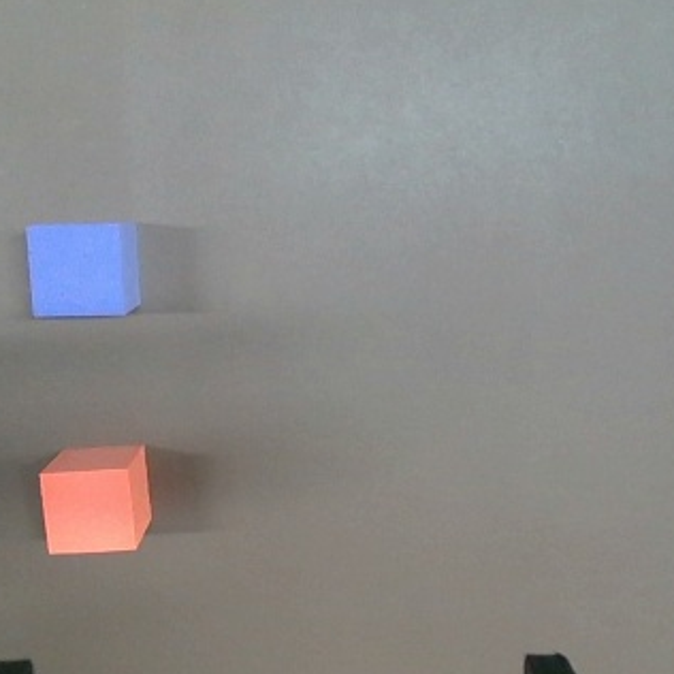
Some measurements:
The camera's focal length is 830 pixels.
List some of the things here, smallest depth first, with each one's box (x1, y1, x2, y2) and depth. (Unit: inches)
- blue cube: [26, 222, 141, 318], 21.2 in
- orange cube: [41, 446, 151, 555], 22.5 in

